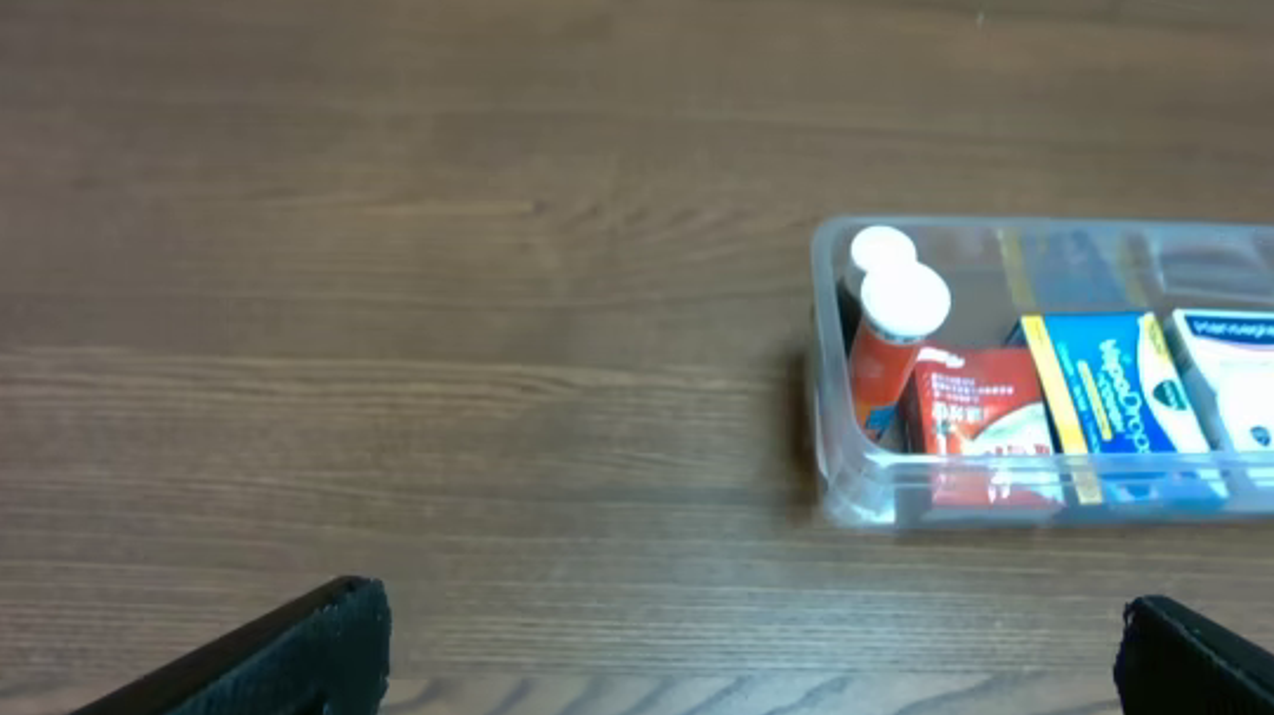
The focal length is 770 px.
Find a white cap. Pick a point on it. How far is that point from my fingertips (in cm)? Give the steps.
Where the fingertips would meet: pixel (744, 623), depth ≈ 9.5 cm
White cap: pixel (907, 298), depth ≈ 29.4 cm
Forward = object depth − fingertip depth = 29.4 − 9.5 = 19.9 cm
Right of the fingertips ≈ 6.0 cm
Down from the fingertips ≈ -5.4 cm
Straight-line distance = √(forward² + right² + down²) = √(19.9² + 6.0² + (-5.4)²) = 21.5 cm
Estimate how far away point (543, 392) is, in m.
0.412
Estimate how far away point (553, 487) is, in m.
0.383
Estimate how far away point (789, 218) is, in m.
0.499
